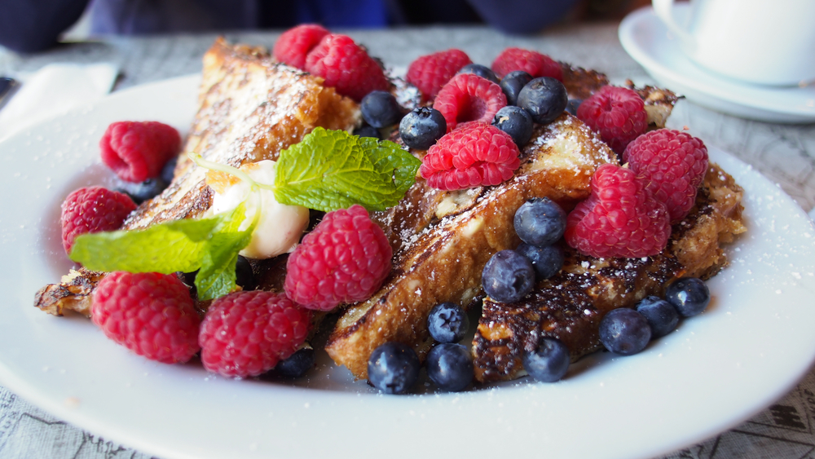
> Give me a length estimate for the green herb garnish at (222,233).
6.9 cm
> I'm about to grab the green herb garnish at (222,233). How wide is it?
2.4 cm
> Find the distance between the toasted bread crust at (460,240) and the camera.
12.7 cm
> is the raspberry at (251,333) thinner than 1 cm across
nope
